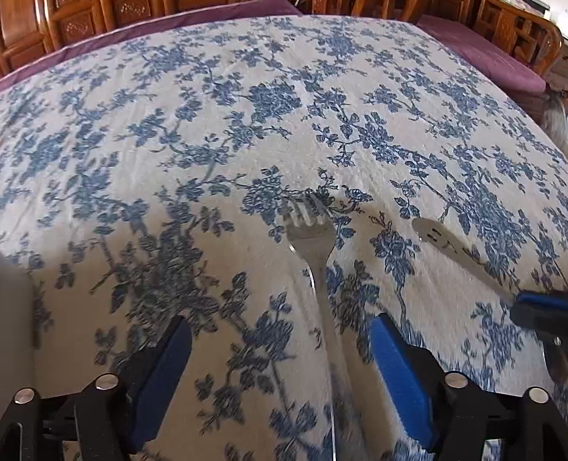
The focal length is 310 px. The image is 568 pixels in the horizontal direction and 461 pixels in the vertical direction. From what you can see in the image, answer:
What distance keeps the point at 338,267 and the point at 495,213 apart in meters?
0.142

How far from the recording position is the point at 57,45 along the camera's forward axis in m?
0.745

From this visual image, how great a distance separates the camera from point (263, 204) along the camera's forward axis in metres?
0.196

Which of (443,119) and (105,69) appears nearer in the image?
(443,119)

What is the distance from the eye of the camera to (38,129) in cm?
25.4

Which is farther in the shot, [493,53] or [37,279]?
[493,53]

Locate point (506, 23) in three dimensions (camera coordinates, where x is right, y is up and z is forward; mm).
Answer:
(873, 823, 771)

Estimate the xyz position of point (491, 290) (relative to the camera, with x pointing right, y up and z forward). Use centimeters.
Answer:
(13.3, -3.7, 16.4)

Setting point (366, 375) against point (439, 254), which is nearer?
point (366, 375)

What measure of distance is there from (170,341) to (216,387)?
0.059 m

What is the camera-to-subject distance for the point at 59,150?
229 mm

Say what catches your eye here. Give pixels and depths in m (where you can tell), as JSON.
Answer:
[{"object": "white utensil box", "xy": [0, 300]}, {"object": "metal fork", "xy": [325, 305], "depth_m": 0.158}, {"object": "spoon", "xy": [448, 244], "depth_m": 0.182}]

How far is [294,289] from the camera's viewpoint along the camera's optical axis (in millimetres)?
163

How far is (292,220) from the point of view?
18.2cm

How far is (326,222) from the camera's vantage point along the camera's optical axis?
0.585 feet

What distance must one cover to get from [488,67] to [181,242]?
0.907 meters

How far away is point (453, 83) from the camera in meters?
0.327

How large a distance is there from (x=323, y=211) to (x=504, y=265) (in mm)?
134
